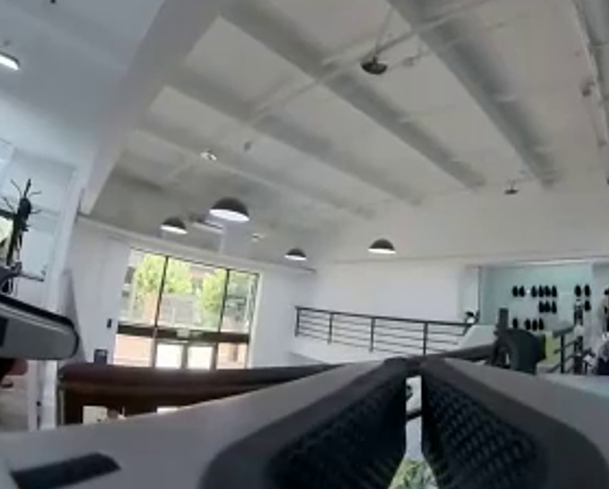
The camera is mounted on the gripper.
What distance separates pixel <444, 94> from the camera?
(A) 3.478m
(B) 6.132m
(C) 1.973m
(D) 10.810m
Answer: A
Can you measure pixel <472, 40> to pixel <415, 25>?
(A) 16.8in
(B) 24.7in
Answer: B
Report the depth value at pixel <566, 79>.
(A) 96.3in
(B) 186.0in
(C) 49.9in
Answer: A
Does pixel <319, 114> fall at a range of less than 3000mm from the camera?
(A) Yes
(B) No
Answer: B
